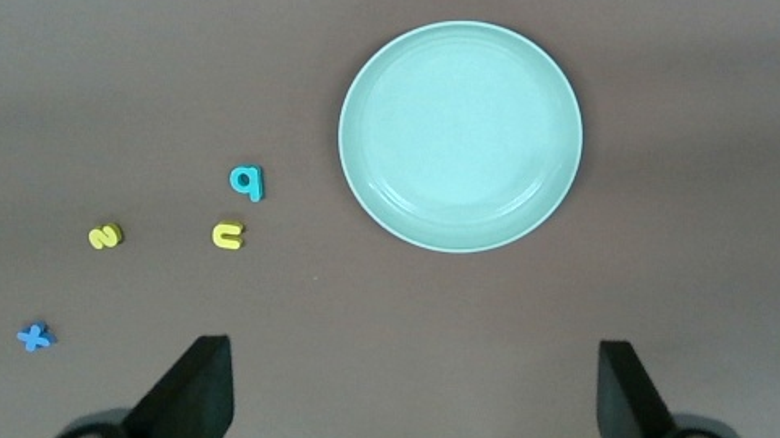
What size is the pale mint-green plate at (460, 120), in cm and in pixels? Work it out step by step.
Real size ≈ 19.8 cm
Edges: (339, 137), (581, 137)
Size in the image = 581 - 339 = 242 px
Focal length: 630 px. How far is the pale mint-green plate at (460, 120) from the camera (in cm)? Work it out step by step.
Depth = focal length * real size / size in the image = 630 * 19.8 / 242 = 51.5 cm
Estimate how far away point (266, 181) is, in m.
0.544
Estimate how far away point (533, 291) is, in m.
0.576
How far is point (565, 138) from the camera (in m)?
0.517
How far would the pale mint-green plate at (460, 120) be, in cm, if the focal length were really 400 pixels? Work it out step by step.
Depth = focal length * real size / size in the image = 400 * 19.8 / 242 = 32.7 cm
